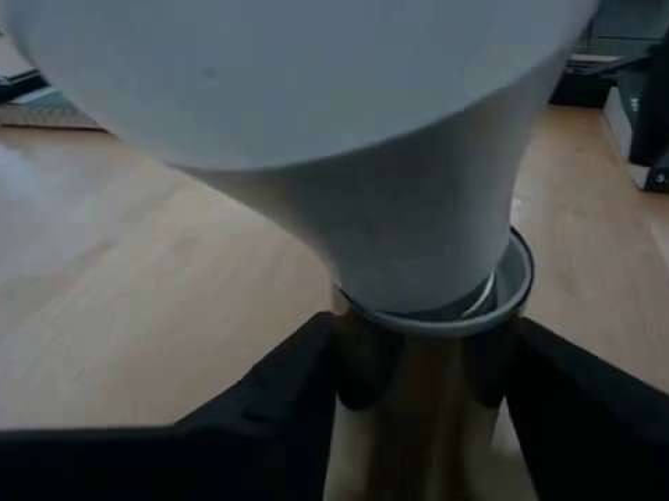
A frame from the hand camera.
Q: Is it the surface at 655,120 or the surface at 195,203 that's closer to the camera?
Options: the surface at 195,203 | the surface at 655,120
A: the surface at 655,120
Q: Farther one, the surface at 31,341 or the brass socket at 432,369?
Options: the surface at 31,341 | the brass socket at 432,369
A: the surface at 31,341
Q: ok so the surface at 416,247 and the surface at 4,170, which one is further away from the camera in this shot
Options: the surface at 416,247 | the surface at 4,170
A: the surface at 4,170
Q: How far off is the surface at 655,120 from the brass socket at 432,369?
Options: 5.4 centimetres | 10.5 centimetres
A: 5.4 centimetres
